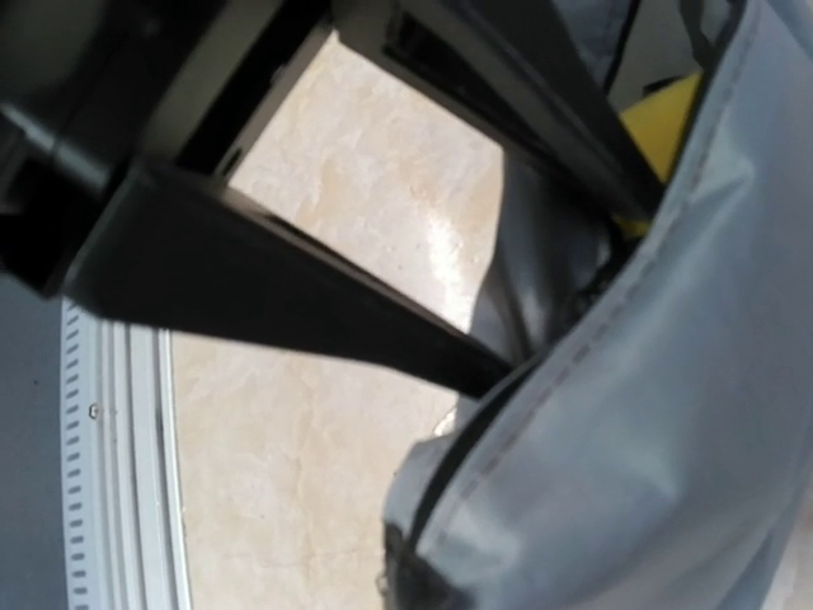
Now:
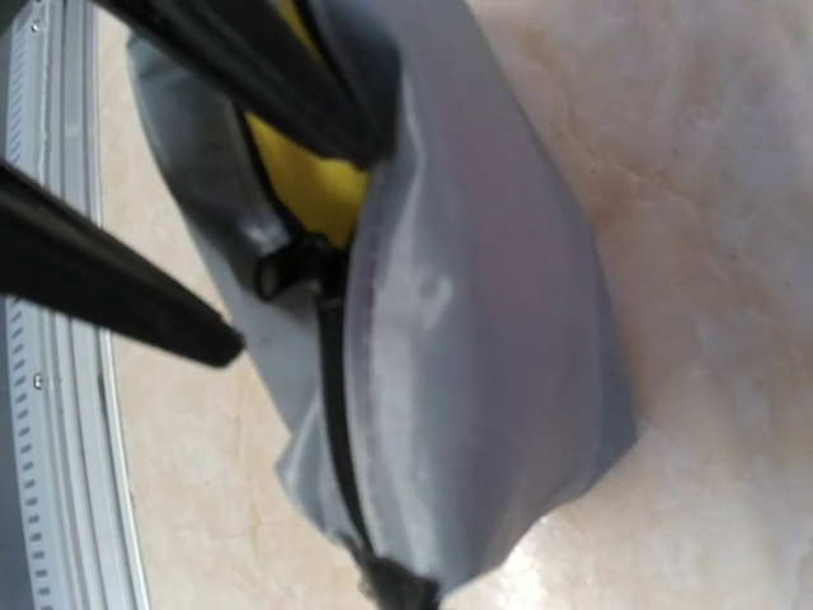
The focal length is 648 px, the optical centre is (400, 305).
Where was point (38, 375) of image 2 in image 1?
[94, 406]
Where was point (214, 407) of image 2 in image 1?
[274, 449]
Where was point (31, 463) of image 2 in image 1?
[78, 487]
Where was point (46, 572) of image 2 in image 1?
[86, 590]
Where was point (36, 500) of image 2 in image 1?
[81, 521]
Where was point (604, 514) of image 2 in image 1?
hidden
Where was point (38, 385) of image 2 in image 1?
[93, 415]
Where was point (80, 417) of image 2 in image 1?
[135, 448]
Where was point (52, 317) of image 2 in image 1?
[111, 351]
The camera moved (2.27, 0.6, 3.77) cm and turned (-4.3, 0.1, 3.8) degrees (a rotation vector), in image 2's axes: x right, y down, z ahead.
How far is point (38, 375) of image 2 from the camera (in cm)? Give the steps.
Match in image 1: (94, 406)
Lens distortion: too large to triangulate
Estimated depth: about 35.8 cm
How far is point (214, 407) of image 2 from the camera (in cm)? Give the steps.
Match in image 1: (274, 449)
Lens distortion: small
With the camera's turn undone = (274, 449) rotated by (4.3, -0.1, -3.8) degrees = (283, 407)
Parallax in x = 283 - 214 = 69 px
Pixels from centre = 283 - 400 = -117 px
Depth = (focal length * move right - pixels from centre * move ahead) / parallax = (648 * 2.27 - (-117) * 3.77) / 69 = (1470.96 - (-441.09)) / 69 = 1912.05 / 69 = 27.7 cm
